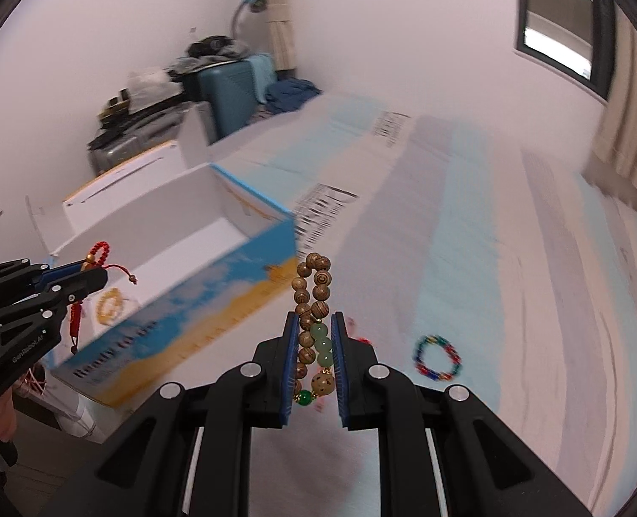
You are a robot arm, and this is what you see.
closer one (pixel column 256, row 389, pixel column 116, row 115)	pixel column 256, row 389
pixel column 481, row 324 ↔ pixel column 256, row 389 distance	0.366 metres
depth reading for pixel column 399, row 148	0.733 metres
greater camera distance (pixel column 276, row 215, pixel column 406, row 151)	pixel column 406, row 151
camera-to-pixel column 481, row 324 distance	0.322 metres
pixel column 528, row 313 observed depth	0.329 metres
